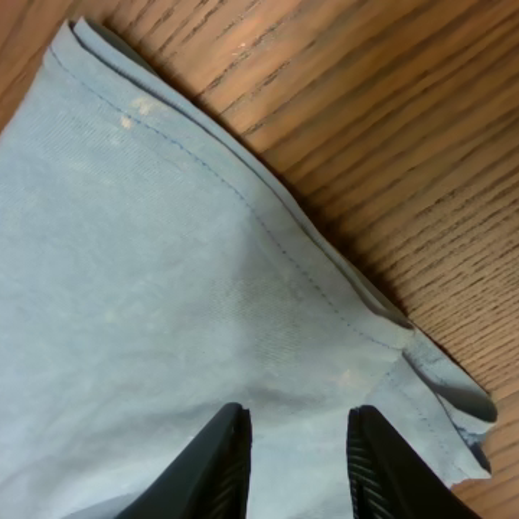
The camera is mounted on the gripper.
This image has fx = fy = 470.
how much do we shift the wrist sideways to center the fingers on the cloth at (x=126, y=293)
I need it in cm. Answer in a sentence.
Lining my fingers up with the cloth at (x=126, y=293) takes a sideways move of 6.5 cm left.

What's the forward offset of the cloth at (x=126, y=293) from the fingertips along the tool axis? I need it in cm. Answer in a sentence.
The gripper's remaining advance to be level with the cloth at (x=126, y=293) is 8.2 cm.

